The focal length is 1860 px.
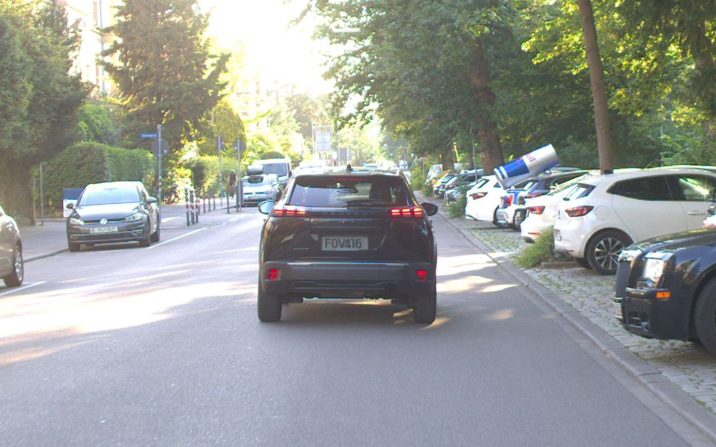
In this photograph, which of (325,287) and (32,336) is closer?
(32,336)

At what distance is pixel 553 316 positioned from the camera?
62.1 feet

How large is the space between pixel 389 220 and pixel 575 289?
19.6ft

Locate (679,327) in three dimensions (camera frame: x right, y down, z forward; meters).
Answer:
(2.39, 0.77, 13.76)

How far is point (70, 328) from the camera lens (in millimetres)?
16776

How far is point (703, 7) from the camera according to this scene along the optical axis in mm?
28028

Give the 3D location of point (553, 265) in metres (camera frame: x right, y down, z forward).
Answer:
(2.98, 0.63, 28.19)

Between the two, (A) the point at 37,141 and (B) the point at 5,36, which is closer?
(B) the point at 5,36

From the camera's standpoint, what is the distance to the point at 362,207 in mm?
17340

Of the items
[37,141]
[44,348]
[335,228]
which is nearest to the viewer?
[44,348]

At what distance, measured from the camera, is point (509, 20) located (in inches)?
2378

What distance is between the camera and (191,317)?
17935 millimetres

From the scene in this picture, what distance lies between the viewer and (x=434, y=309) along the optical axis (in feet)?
58.3

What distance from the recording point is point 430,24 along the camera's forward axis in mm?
58972

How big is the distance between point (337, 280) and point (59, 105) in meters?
36.8

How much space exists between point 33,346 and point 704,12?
1571 centimetres

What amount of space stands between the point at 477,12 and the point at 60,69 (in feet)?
39.3

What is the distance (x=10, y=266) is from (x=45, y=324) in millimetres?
8318

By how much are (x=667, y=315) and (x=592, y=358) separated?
113cm

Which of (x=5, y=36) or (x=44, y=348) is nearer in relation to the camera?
(x=44, y=348)

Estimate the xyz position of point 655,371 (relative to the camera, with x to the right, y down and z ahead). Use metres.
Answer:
(2.18, 1.09, 13.62)

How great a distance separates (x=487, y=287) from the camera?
23.8 m

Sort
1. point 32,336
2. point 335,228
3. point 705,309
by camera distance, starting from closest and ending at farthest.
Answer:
point 705,309 < point 32,336 < point 335,228
